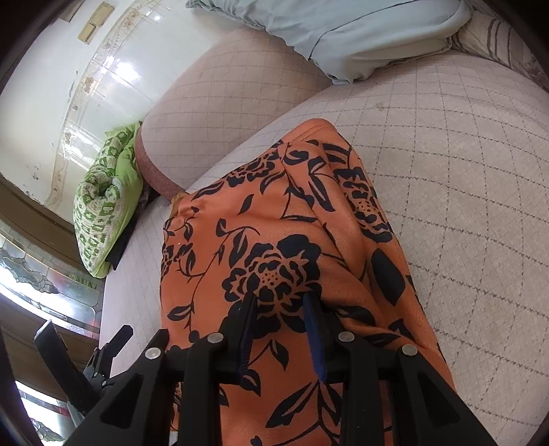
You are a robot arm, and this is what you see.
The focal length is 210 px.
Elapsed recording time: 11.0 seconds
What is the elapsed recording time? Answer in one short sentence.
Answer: The elapsed recording time is 11.0 seconds.
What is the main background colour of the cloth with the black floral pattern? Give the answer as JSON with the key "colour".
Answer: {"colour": "orange"}
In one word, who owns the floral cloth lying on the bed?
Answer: Unknown
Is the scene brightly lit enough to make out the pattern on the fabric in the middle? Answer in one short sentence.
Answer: Yes, the lighting is good enough to see the fabric's pattern clearly.
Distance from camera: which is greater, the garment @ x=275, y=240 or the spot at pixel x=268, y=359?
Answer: The garment @ x=275, y=240.
